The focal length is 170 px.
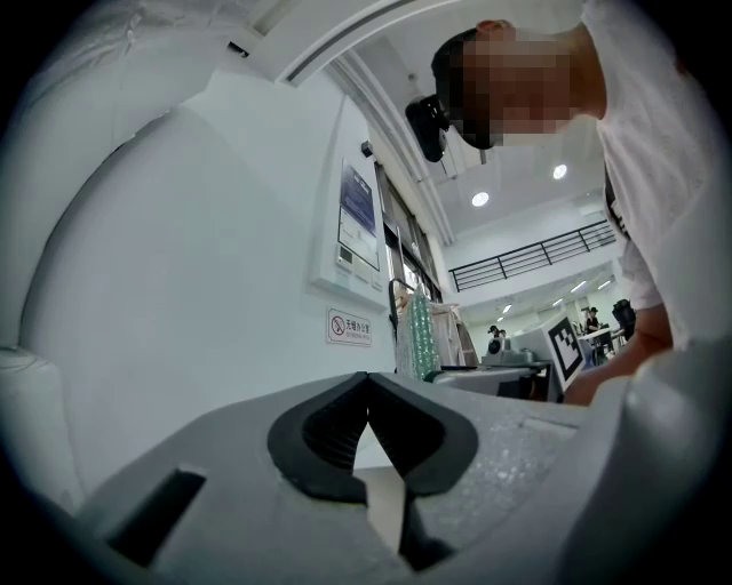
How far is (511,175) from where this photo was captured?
3.77m

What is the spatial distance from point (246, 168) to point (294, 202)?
0.621 feet

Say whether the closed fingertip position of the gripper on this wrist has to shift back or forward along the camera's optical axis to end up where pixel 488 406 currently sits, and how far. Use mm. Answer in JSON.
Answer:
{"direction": "back", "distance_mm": 55}

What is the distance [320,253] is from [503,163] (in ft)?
20.39

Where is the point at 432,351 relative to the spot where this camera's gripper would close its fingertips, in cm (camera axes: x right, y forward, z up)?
(4.3, 1.4, 0.6)

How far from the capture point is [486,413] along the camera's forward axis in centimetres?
5.1

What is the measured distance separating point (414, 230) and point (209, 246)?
4493 mm

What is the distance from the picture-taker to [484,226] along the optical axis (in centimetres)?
520.5

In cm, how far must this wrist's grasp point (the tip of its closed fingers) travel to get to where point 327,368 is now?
43.0

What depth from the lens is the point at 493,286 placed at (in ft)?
15.52

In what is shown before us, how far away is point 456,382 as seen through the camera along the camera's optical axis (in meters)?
0.10

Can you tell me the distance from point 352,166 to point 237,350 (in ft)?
3.72

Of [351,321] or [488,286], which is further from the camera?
[488,286]

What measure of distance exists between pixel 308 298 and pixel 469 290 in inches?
228.32

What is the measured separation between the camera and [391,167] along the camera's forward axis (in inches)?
123.80

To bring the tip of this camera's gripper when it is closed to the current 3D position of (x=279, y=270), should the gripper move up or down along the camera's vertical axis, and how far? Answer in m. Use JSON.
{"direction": "up", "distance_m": 0.106}

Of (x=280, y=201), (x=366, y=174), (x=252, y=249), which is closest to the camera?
(x=252, y=249)

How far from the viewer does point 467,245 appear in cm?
539.7

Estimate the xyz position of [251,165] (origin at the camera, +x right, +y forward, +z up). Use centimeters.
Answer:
(-34.7, 39.7, 37.8)

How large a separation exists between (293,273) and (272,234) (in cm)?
12.5

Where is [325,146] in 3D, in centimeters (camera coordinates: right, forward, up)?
(-22.7, 79.4, 80.5)

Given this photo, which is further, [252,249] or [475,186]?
[475,186]

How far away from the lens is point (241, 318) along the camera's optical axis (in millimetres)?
326

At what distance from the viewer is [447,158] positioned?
343.2 cm

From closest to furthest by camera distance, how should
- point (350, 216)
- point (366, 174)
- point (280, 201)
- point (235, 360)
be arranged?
1. point (235, 360)
2. point (280, 201)
3. point (350, 216)
4. point (366, 174)

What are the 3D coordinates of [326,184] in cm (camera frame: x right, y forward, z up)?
(-17.4, 68.5, 46.6)
